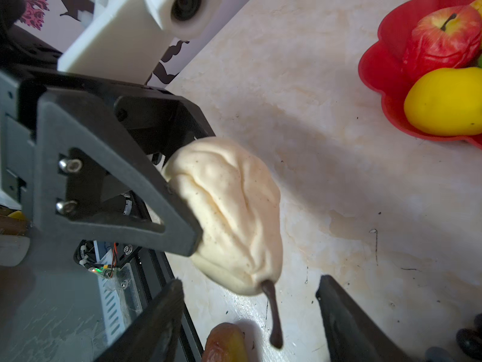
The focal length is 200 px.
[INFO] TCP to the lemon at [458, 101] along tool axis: 124mm
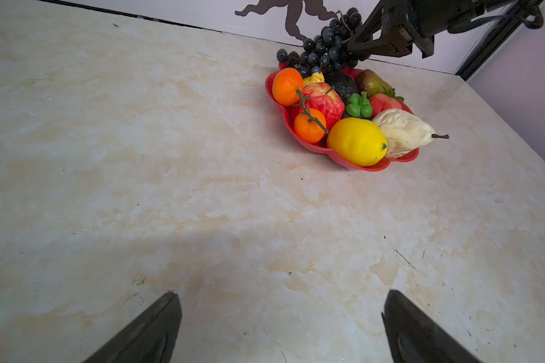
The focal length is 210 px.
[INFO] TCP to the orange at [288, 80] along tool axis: 240mm
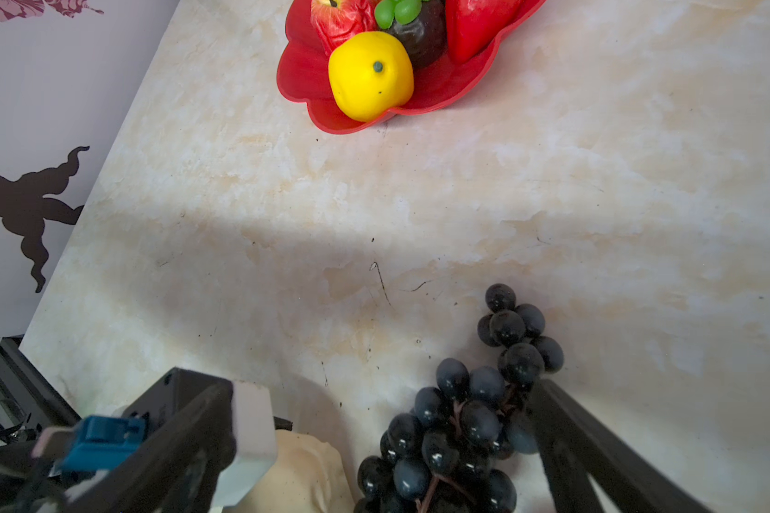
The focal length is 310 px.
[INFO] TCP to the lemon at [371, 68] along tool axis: 178mm
